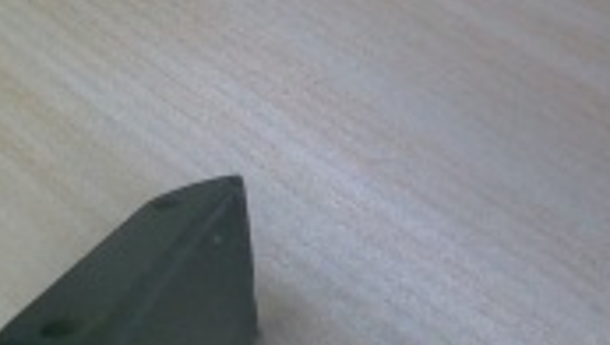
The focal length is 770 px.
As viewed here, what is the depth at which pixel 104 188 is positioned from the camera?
0.12 metres

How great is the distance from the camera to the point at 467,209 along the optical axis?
0.361ft

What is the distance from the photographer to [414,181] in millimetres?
114

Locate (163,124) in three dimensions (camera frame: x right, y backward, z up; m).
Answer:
(-0.021, -0.128, 0.007)

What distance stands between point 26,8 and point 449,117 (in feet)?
0.25

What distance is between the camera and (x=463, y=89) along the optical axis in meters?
0.12

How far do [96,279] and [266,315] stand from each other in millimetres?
40

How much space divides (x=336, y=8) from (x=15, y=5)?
0.183 feet

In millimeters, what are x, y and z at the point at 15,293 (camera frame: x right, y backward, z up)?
(-39, -119, -17)

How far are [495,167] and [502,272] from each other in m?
0.02

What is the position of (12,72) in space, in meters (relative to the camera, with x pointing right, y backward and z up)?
(-0.046, -0.139, 0.017)

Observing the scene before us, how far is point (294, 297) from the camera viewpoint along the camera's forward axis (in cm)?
10.9

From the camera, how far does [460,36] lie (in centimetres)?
12.5

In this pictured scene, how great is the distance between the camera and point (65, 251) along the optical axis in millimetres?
121

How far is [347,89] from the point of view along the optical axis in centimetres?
12.4

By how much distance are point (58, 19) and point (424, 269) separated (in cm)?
7.9

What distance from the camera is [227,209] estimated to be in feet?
0.29

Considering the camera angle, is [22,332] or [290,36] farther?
[290,36]

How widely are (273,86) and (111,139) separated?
0.03 m

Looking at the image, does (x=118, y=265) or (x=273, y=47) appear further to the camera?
(x=273, y=47)
